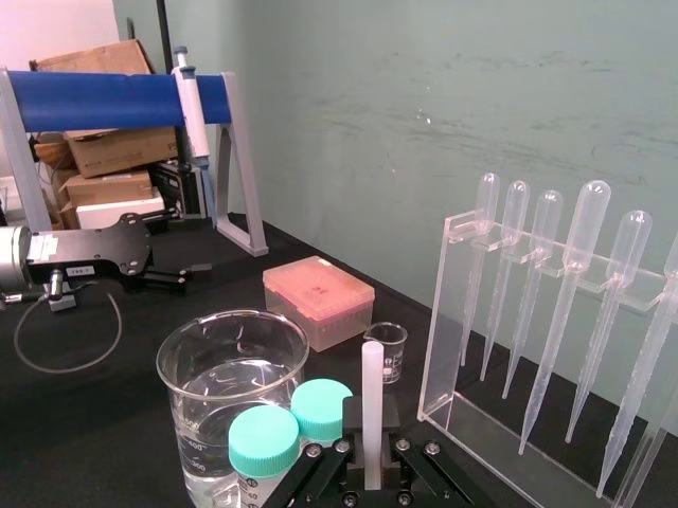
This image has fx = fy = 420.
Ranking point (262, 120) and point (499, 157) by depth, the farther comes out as point (262, 120).
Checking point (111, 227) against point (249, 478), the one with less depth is point (249, 478).
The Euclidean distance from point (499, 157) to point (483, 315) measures 10.9 inches.
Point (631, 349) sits 24.3 inches from the camera.
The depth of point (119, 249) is 15.0 inches.
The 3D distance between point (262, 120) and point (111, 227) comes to 38.2 inches.
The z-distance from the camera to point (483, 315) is 28.9 inches.
